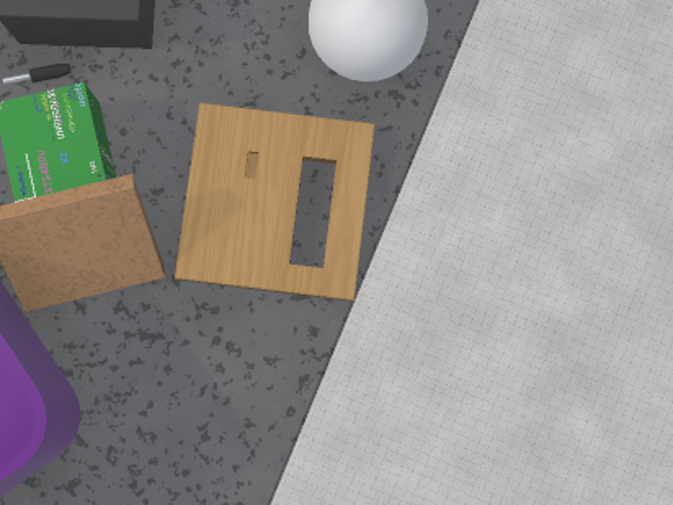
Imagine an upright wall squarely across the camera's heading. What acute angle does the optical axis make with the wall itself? roughly 7°
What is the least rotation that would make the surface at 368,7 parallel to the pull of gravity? roughly 83°
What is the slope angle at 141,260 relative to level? roughly 48°
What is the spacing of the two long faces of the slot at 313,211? roughly 2.1 cm
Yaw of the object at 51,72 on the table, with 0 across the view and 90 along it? roughly 12°
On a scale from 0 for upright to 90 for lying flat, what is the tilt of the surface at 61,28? roughly 0°
